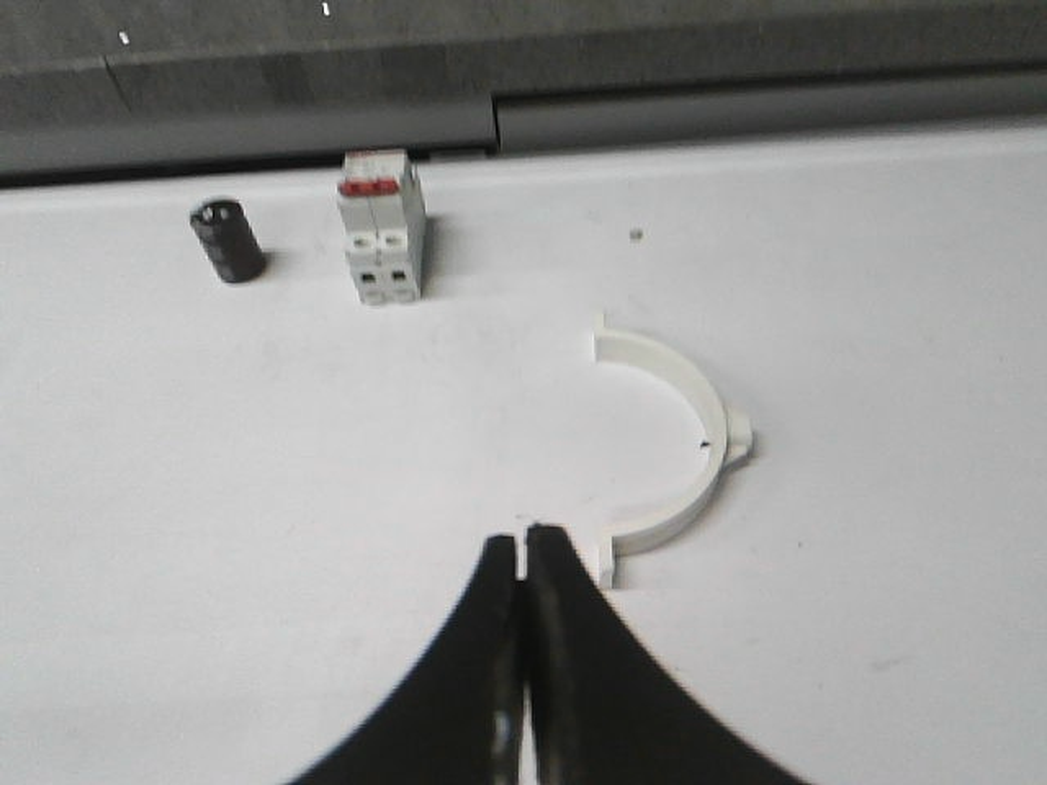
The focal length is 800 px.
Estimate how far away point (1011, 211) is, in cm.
48.2
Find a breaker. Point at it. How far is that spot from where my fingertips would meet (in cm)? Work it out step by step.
Where the fingertips would meet: at (538, 594), depth ≈ 11.7 cm
Breaker: at (380, 188), depth ≈ 42.9 cm
Ahead = object depth - fingertip depth = 42.9 - 11.7 = 31.2 cm
Right of the fingertips ≈ -7.6 cm
Down from the fingertips ≈ -13.0 cm
Distance = sqrt(ahead^2 + right^2 + down^2) = sqrt(31.2^2 + (-7.6)^2 + (-13.0)^2) = 34.6 cm
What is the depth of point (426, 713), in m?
0.071
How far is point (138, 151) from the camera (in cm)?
55.8
